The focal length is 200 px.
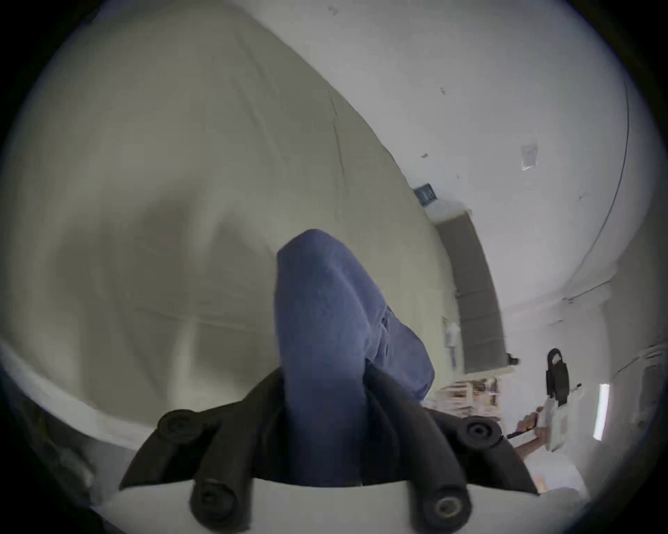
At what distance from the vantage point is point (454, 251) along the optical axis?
1.225 m

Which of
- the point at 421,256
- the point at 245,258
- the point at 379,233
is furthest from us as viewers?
the point at 421,256

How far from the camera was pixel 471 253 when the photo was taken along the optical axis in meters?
1.144

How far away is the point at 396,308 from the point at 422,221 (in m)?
0.750

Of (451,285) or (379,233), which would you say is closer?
(379,233)

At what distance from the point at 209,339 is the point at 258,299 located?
0.062m

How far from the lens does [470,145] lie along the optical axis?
87.0 centimetres

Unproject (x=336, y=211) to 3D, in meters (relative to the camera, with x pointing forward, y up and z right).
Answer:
(0.342, 0.101, 0.004)

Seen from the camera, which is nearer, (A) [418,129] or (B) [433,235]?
(A) [418,129]

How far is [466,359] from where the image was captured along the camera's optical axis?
895 millimetres

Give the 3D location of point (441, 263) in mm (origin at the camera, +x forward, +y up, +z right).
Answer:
(1058, 27, 634)

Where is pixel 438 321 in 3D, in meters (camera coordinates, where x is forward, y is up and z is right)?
(0.733, -0.224, 0.435)

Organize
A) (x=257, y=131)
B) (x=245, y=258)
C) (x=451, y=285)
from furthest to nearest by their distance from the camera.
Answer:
(x=451, y=285)
(x=257, y=131)
(x=245, y=258)

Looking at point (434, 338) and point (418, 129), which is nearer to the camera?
point (434, 338)

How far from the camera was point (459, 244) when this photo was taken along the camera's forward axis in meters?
1.226

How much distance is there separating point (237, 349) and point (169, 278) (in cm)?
8.4

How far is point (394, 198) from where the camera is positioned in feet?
2.231

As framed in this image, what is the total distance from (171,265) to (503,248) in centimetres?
259.8

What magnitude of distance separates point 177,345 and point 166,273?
0.058 meters

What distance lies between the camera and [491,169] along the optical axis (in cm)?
97.1

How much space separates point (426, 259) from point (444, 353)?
0.427 metres

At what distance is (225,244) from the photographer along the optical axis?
0.169m

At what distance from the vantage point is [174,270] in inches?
4.98
